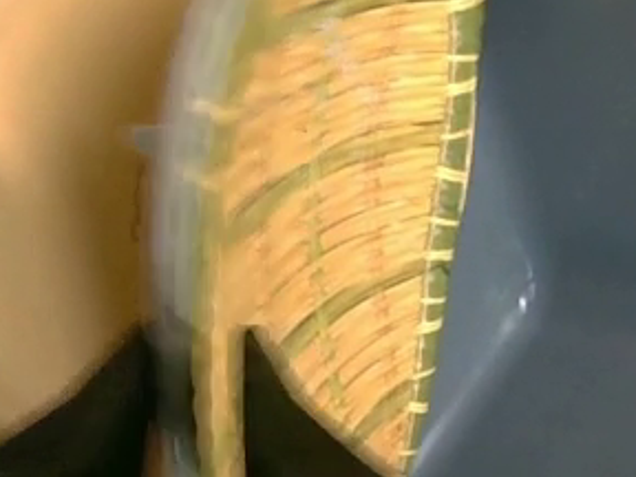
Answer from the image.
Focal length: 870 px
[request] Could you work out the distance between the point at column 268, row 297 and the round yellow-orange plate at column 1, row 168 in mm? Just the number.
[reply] 70
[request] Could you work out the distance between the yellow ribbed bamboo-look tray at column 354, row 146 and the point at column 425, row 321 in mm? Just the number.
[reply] 66
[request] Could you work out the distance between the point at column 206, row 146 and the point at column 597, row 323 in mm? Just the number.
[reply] 289
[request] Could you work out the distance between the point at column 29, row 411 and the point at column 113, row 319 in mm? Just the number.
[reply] 33
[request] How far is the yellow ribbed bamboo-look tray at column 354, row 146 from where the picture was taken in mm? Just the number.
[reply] 214
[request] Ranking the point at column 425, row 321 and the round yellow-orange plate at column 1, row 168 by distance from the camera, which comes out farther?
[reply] point at column 425, row 321
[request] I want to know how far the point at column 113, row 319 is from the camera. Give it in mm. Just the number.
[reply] 236
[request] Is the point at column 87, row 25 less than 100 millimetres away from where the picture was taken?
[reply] no
